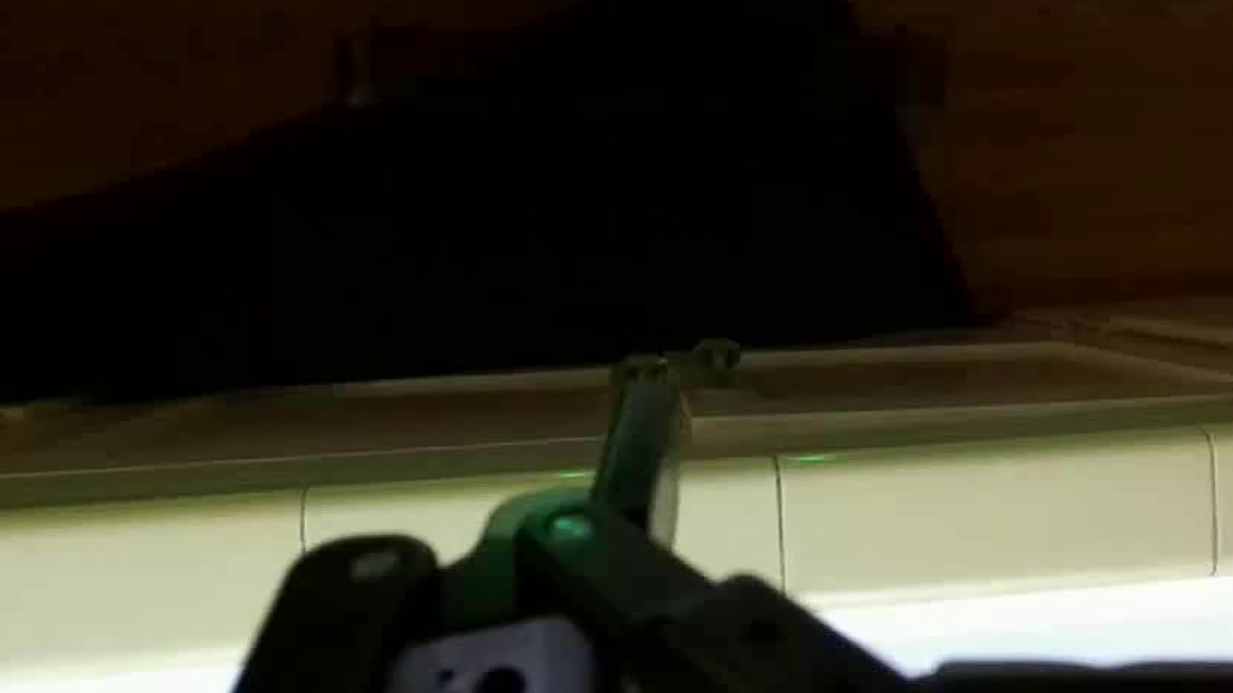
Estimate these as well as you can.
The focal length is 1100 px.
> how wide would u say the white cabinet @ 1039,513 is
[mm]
53 millimeters
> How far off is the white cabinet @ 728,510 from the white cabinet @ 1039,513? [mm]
113 millimeters
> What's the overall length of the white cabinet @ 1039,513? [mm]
159 millimeters
